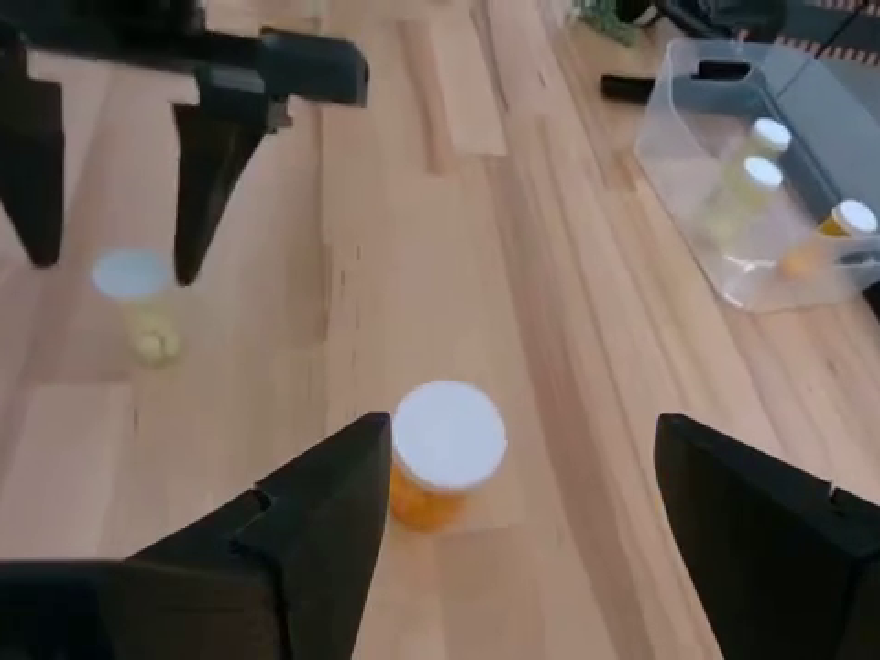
If the gripper were lined up over the bottle at [851, 222] but meant to reach the white cap at [448, 422], which way should it shift in the image, left or right? -> left
If someone said the white cap at [448, 422] is farther from the camera than the bottle at [851, 222], would they be wrong or right? -> wrong
Consider two statements: the white cap at [448, 422] is to the right of the bottle at [851, 222], and the white cap at [448, 422] is to the left of the bottle at [851, 222]. Which statement holds, the first claim or the second claim? -> the second claim
In 'the bottle at [851, 222] is ___ the camera than the white cap at [448, 422]', which phrase, farther from or closer to, would make the sentence right? -> farther from
